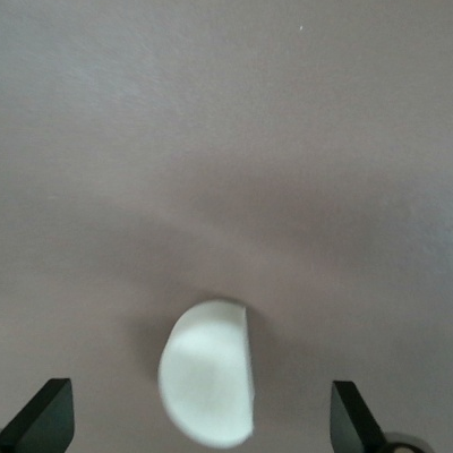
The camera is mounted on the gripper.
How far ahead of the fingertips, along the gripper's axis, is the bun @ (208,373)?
Close to 3.3 cm.
